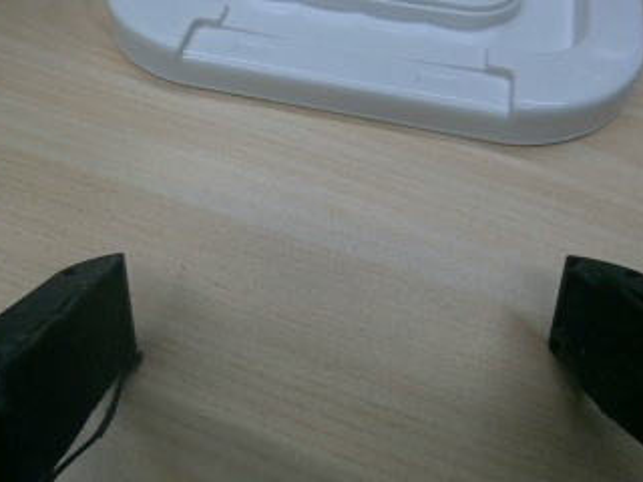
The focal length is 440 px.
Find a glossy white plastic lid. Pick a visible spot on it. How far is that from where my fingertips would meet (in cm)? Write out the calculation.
Where the fingertips would meet: at (337, 266), depth ≈ 11.2 cm
Glossy white plastic lid: at (499, 71), depth ≈ 12.1 cm
Forward = object depth − fingertip depth = 12.1 − 11.2 = 0.9 cm
Right of the fingertips ≈ 4.6 cm
Down from the fingertips ≈ -5.4 cm
Distance = √(forward² + right² + down²) = √(0.9² + 4.6² + (-5.4)²) = 7.2 cm
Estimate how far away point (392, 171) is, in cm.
11.9
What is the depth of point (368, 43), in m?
0.134
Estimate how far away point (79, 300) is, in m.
0.065
